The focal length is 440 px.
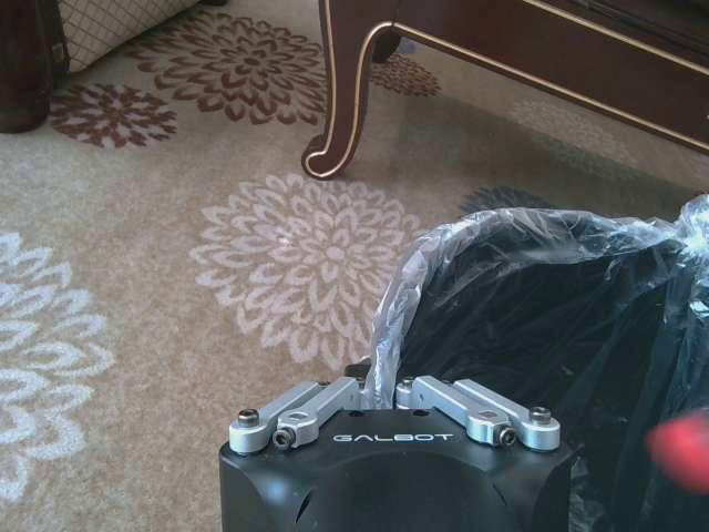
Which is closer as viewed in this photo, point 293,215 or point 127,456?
point 127,456

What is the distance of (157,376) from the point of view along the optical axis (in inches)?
20.44

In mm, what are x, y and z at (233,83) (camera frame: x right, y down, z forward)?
(-287, -442, 1017)

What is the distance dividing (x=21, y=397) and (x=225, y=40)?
1.018 m

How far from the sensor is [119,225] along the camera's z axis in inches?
25.62

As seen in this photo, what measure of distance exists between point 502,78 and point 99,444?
164.9cm

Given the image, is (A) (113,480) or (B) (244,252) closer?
(A) (113,480)

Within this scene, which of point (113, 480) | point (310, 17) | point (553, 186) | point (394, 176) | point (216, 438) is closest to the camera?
point (113, 480)

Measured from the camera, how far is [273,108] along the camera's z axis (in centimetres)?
99.5

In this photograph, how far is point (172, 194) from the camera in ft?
2.377

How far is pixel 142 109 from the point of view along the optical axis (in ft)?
2.807

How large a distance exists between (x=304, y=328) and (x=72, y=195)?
0.413 m

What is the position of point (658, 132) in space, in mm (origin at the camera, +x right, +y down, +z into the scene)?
(485, -224, 691)

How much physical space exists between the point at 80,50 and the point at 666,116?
39.38 inches

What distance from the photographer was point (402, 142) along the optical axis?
3.471ft

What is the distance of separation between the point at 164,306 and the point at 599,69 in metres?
0.710

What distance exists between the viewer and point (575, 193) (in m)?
1.151

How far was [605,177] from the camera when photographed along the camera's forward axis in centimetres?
127.3

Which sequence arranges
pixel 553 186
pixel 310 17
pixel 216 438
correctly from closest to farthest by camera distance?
pixel 216 438
pixel 553 186
pixel 310 17

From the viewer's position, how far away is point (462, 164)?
3.520 ft

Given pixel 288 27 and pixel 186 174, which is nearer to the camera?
pixel 186 174

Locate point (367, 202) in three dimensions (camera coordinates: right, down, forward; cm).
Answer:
(2.3, -13.8, 85.9)

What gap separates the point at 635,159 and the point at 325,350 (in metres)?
1.378
